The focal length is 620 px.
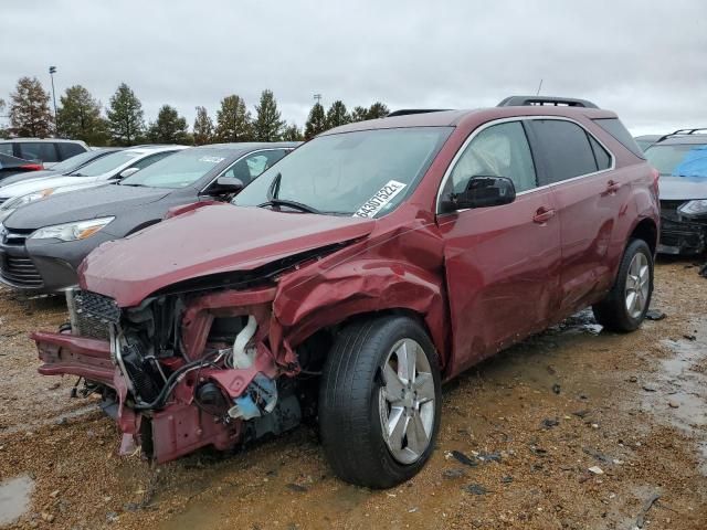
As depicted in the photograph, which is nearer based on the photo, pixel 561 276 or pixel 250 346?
pixel 250 346

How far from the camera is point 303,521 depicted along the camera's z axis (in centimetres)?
269

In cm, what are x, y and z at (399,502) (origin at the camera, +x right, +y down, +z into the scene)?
(21, 107, 279)

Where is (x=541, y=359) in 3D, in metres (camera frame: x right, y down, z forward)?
(1.42, 0.71, 4.68)

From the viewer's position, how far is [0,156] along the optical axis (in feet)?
44.4

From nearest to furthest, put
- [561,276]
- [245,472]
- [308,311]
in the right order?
1. [308,311]
2. [245,472]
3. [561,276]

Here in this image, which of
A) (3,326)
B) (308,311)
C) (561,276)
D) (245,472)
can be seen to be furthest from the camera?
(3,326)

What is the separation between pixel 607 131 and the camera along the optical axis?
16.2 ft

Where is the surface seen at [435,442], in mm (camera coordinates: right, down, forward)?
(425, 916, 3207)

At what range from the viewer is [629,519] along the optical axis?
2664mm

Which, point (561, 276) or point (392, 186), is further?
point (561, 276)

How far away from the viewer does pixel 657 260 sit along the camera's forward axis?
8.66 m

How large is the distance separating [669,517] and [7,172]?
1424cm

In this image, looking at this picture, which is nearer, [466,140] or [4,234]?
[466,140]

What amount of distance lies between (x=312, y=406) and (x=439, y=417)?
25.7 inches

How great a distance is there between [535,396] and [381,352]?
1.65 m

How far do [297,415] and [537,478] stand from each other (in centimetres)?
120

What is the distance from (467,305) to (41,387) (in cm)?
297

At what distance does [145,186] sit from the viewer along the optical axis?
678 cm

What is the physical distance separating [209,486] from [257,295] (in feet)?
3.61

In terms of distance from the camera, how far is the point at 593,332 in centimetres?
534

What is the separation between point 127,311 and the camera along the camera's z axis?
2.59 metres

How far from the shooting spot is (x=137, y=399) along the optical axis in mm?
2518
